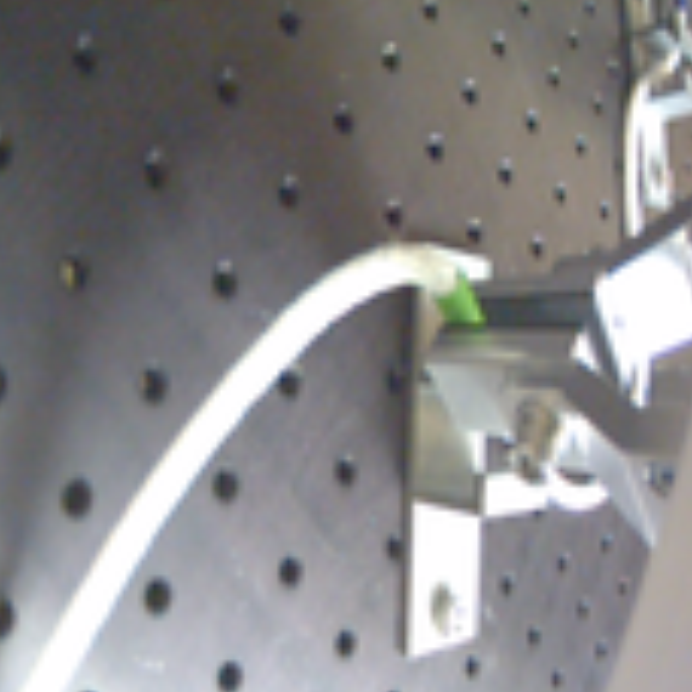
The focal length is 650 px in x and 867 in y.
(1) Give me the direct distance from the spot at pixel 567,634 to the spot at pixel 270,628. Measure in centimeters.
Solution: 13.5 cm
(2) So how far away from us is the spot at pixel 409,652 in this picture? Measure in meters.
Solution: 0.171 m
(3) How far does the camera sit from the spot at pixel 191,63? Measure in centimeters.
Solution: 13.8 cm
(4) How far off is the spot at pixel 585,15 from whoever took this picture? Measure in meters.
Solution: 0.251 m
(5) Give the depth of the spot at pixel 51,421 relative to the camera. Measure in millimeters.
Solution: 117 mm
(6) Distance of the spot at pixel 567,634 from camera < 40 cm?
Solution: yep
